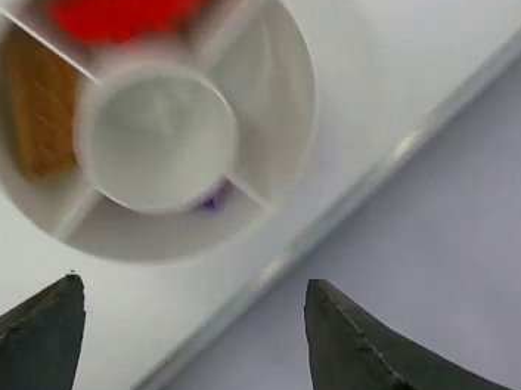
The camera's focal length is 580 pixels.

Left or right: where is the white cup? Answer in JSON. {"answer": "left"}
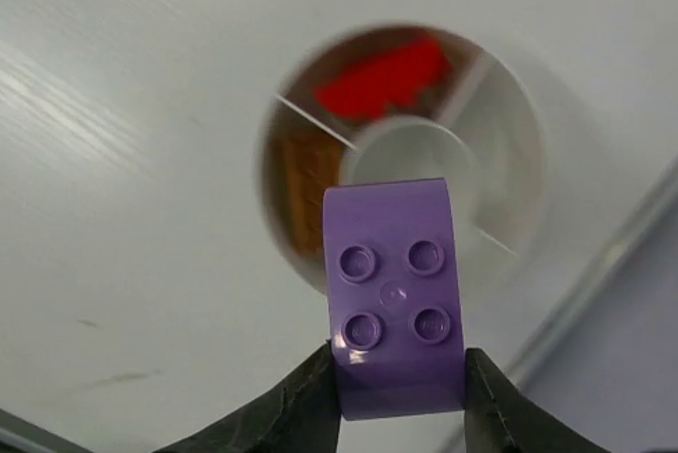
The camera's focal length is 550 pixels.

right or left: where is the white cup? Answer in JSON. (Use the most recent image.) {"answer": "right"}
